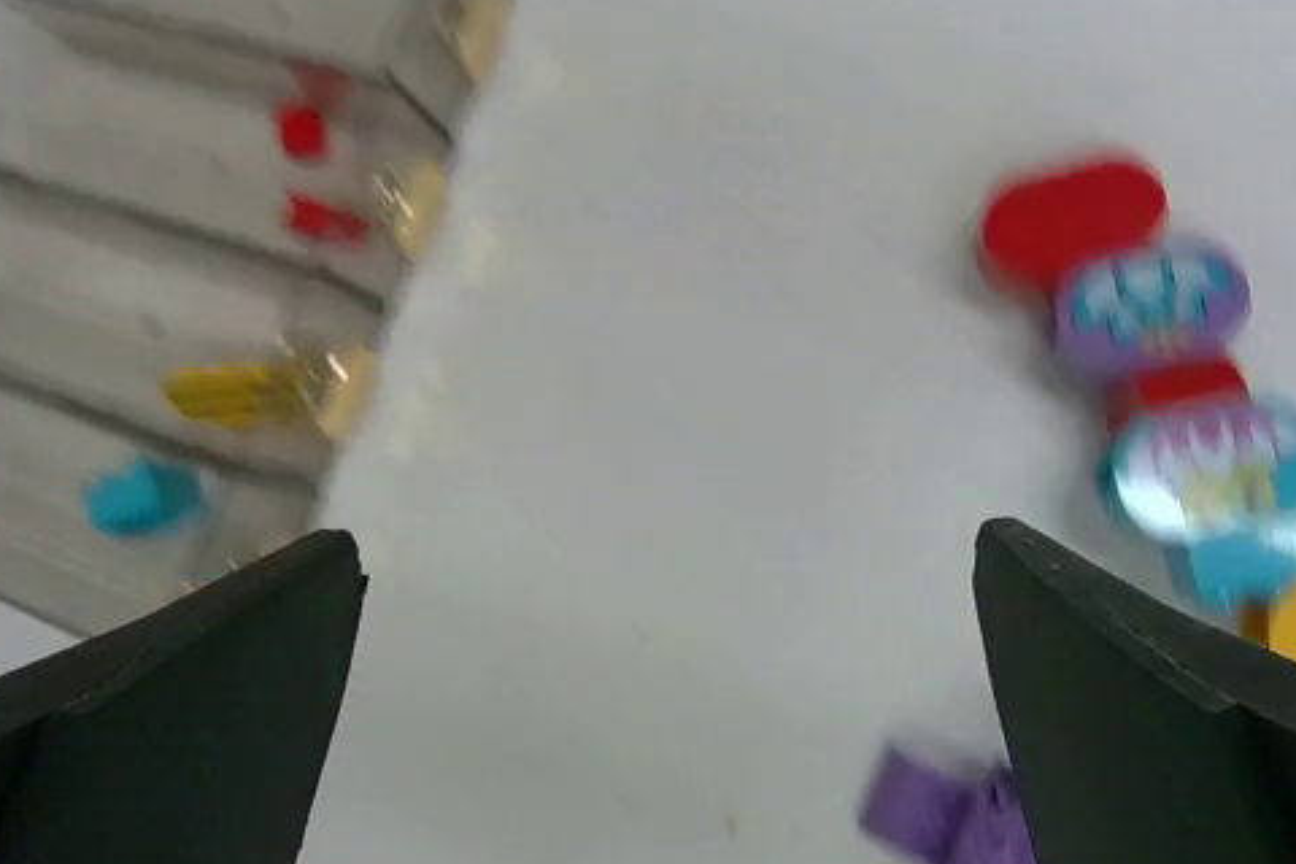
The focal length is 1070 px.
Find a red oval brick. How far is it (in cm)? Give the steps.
Pixel: (1078, 211)
Endpoints: (981, 266), (1149, 168)
Apparent span = √((1149 - 981)² + (266 - 168)²) = 194 px
Actual span ≈ 6.5 cm
Depth = focal length × actual span / apparent span = 1070 × 6.5 / 194 = 35.9 cm
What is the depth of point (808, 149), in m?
0.44
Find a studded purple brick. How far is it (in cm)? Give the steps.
Pixel: (916, 805)
Endpoints: (896, 847), (933, 768)
Apparent span = √((933 - 896)² + (847 - 768)²) = 87 px
Actual span ≈ 3.0 cm
Depth = focal length × actual span / apparent span = 1070 × 3.0 / 87 = 36.9 cm
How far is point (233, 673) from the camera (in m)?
0.11
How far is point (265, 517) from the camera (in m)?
0.41
